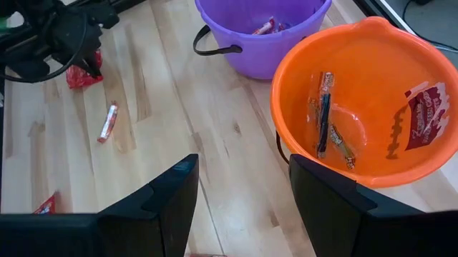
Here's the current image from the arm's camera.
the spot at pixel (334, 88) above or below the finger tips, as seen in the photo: Above.
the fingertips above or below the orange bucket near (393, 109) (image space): Below.
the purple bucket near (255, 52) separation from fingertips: 211 millimetres.
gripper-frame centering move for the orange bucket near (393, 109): 189 millimetres right, 22 millimetres down.
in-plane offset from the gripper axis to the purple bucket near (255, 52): 23 millimetres right, 41 millimetres up.
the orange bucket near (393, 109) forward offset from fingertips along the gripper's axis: 172 millimetres.
